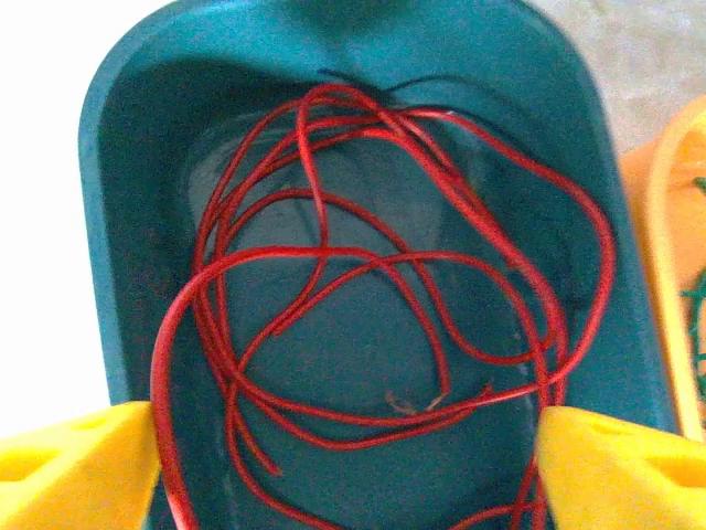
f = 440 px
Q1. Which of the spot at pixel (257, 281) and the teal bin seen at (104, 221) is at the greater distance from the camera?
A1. The spot at pixel (257, 281)

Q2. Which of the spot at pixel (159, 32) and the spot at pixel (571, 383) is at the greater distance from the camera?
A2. The spot at pixel (571, 383)

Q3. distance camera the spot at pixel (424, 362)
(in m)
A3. Approximately 0.191m

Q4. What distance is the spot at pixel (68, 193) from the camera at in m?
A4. Approximately 0.175m

